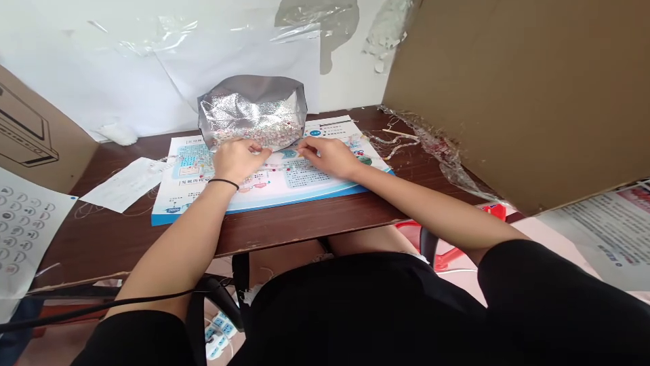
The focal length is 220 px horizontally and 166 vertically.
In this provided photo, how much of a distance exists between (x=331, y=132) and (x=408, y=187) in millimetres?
254

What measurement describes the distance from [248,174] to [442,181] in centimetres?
33.5

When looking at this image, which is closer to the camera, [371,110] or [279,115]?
[279,115]

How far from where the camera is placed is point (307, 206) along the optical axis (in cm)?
35.5

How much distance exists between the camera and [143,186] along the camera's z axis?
371 millimetres

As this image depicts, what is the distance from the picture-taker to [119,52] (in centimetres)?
33.1

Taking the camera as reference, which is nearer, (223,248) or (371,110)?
(223,248)

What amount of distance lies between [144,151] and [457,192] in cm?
65.5

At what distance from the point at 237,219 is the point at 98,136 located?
1.344 ft

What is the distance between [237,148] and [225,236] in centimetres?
18.7

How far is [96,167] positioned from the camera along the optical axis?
1.381 ft

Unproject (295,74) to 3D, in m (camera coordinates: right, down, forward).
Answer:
(-0.062, -0.292, 0.441)

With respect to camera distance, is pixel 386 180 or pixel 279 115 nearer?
pixel 386 180

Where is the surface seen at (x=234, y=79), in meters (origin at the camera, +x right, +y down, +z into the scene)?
(-0.157, -0.236, 0.362)

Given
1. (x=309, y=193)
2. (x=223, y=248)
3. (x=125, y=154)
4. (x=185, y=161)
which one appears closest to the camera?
(x=223, y=248)

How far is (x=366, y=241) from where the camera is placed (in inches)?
19.21

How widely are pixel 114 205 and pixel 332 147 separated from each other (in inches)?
15.65

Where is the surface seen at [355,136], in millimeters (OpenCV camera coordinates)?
(64, -133, 478)

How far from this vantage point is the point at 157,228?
31.7 centimetres

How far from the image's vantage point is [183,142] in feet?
1.49

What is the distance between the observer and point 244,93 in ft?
1.34

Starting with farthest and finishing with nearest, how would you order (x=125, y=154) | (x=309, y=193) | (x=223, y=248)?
(x=125, y=154) > (x=309, y=193) > (x=223, y=248)

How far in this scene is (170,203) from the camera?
1.133 feet
